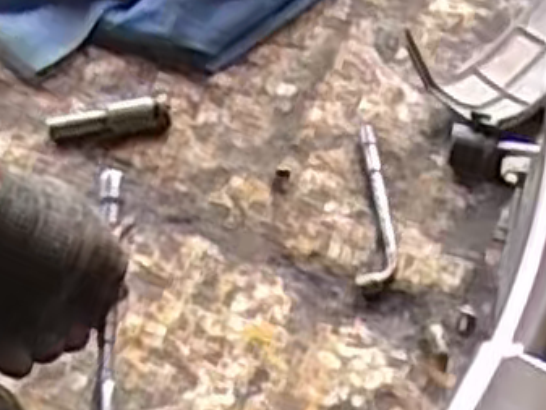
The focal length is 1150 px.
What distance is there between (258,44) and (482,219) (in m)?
0.197

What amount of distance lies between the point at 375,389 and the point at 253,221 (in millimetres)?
134

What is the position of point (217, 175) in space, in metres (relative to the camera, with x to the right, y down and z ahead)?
(-0.035, -0.019, 0.737)

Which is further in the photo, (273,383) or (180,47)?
(180,47)

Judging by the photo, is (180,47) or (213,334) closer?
(213,334)

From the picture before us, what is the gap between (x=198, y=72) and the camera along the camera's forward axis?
77.8cm

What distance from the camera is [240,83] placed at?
775 millimetres

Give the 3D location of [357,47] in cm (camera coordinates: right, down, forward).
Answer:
(5.8, -10.8, 78.1)

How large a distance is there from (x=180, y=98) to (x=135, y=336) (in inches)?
6.85

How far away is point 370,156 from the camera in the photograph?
0.728m

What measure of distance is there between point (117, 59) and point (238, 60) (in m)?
0.084

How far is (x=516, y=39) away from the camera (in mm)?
780

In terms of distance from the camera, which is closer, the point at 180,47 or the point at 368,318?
the point at 368,318

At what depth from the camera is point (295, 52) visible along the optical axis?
0.788 metres

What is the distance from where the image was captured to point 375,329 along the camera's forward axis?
2.211ft

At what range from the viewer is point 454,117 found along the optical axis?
74.1cm

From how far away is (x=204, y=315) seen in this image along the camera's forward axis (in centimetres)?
68.3

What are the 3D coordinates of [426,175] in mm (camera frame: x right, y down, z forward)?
(98, -19, 728)

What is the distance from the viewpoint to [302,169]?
0.736 meters

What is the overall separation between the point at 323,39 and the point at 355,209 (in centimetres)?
13.9
